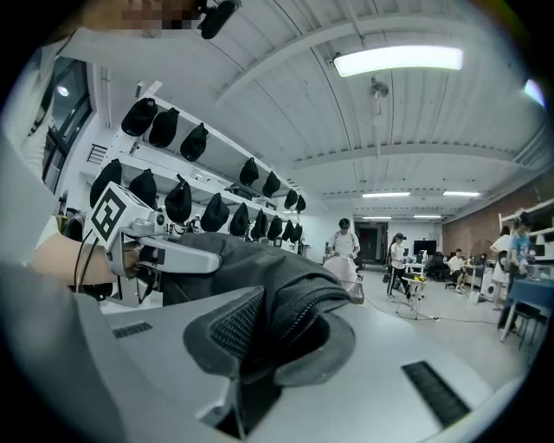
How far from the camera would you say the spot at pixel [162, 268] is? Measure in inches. 4.6 in
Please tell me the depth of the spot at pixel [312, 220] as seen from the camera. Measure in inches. 191.4 in
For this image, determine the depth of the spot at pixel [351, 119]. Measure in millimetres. 1445 mm
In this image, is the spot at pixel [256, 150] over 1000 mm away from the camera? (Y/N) Y
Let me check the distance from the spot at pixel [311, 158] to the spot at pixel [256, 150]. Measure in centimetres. 113.6 cm
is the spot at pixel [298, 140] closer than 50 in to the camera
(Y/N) N
